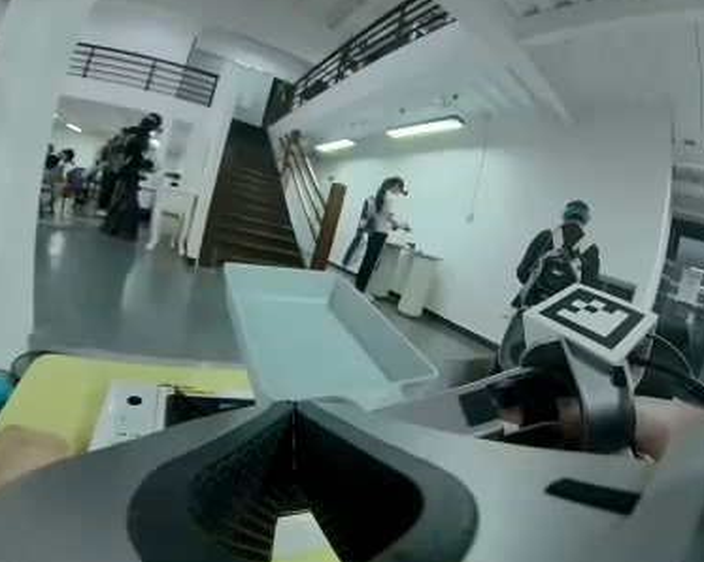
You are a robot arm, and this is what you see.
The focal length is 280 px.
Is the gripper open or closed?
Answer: Closed, with the tips together
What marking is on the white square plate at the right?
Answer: It has a black and white square fiducial marker pattern.
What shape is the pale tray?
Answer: Rectangular and shallow
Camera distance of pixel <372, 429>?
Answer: 0.1 m
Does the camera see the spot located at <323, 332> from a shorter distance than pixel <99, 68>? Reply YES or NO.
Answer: YES
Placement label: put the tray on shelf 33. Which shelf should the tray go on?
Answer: The tray should go on shelf 33.
